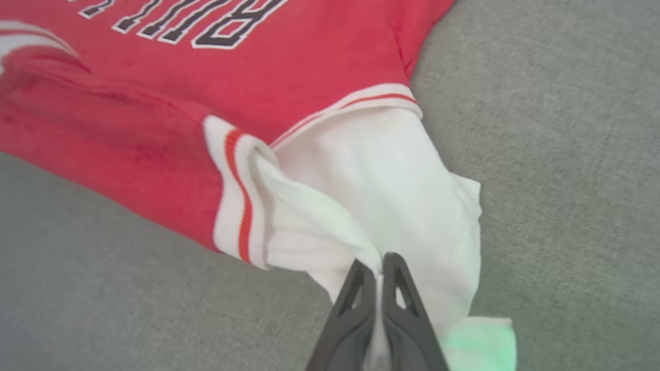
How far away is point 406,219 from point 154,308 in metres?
0.14

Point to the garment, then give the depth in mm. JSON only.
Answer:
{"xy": [204, 53], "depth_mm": 210}

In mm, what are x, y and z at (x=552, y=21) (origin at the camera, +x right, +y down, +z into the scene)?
(123, -92, 191)

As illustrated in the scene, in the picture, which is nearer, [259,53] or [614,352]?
[614,352]

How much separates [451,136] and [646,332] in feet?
0.40

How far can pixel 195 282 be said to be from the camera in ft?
0.62

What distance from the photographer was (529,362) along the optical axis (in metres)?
0.13

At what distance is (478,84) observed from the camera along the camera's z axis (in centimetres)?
18.5

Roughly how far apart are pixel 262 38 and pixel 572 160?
171 mm

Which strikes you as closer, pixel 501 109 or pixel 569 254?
pixel 569 254

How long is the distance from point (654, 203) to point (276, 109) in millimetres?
180

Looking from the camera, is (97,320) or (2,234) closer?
(97,320)

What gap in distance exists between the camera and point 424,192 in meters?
0.14

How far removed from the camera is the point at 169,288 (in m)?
0.19

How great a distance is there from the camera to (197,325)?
17.9cm

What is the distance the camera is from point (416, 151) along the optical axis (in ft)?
0.48

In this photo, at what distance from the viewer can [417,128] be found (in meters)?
0.15

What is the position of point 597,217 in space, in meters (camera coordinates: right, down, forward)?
(0.122, 0.013, 0.145)
